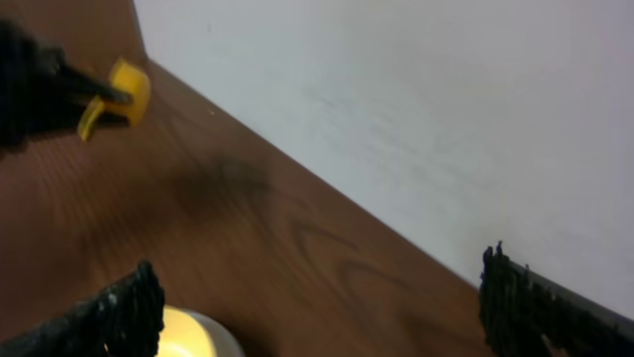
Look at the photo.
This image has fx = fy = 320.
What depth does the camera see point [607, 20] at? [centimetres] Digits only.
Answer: 24.0
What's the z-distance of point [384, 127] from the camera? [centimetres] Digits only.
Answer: 41.7
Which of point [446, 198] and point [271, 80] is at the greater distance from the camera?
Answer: point [271, 80]
